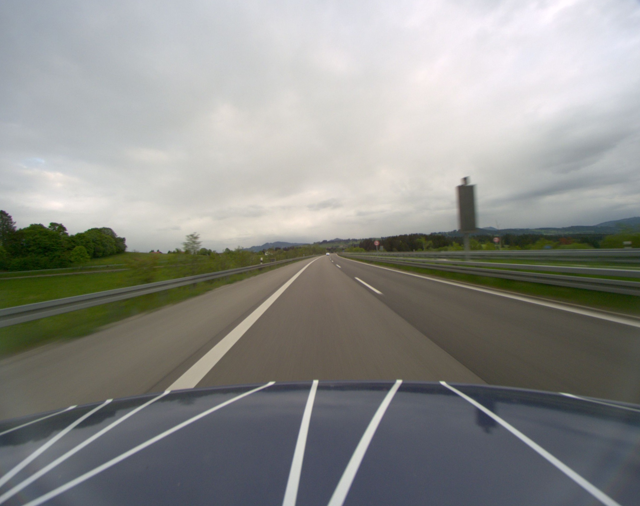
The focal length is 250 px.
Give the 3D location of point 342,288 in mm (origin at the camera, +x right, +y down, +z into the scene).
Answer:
(977, 1641, 11257)

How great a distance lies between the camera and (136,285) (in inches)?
690

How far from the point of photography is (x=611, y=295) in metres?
5.92

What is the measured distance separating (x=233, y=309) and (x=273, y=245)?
62.0 m

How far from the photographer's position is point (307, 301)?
8725 mm

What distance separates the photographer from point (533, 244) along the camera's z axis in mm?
40725

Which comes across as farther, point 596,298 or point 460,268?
point 460,268

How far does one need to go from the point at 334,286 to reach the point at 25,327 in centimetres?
969

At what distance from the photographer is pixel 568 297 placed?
6.78 metres

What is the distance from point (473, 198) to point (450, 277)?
489 cm

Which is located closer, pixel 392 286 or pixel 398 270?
pixel 392 286

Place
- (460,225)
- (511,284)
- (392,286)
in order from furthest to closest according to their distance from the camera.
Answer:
(460,225) → (392,286) → (511,284)

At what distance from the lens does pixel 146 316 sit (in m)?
6.95

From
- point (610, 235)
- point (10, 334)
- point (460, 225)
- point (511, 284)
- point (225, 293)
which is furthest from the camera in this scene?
point (610, 235)

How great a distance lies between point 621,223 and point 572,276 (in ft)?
89.6

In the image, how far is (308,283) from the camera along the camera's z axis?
13725mm

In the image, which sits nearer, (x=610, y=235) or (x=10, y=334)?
(x=10, y=334)

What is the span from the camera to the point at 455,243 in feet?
230

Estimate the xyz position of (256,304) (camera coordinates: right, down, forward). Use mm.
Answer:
(-2184, 1737, 8238)

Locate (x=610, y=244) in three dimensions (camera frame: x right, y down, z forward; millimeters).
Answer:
(29050, -813, 25398)

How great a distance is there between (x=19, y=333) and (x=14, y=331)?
0.99ft

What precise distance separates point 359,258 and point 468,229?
31.0m

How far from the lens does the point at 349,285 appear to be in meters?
12.4
